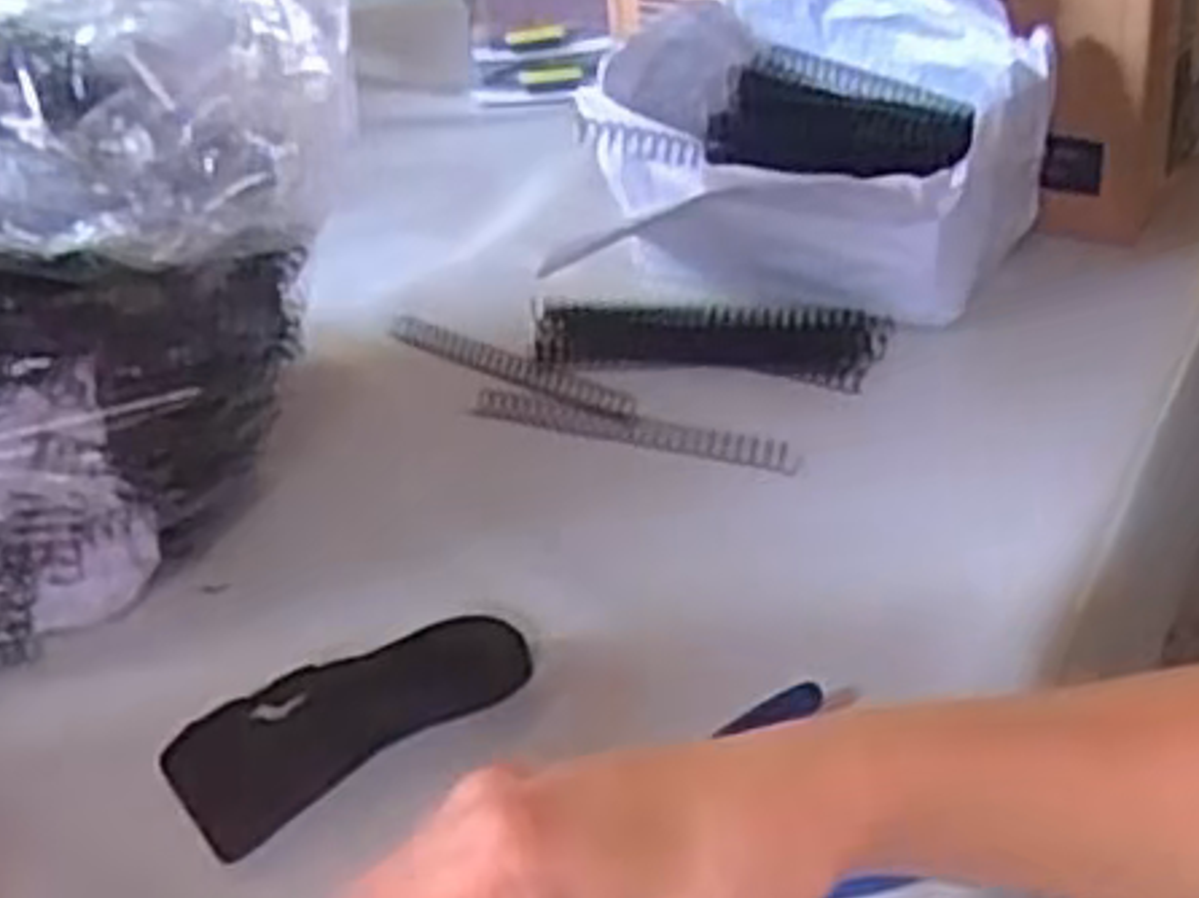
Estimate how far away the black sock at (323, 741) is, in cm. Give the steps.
Endpoints: (184, 813), (507, 620)
True size: about 12.7 cm
Size in the image = sqrt((507 - 184)^2 + (813 - 620)^2) = 376 px
Focal length: about 1560 px
Distance = focal length * true size / size in the image = 1560 * 12.7 / 376 = 52.7 cm
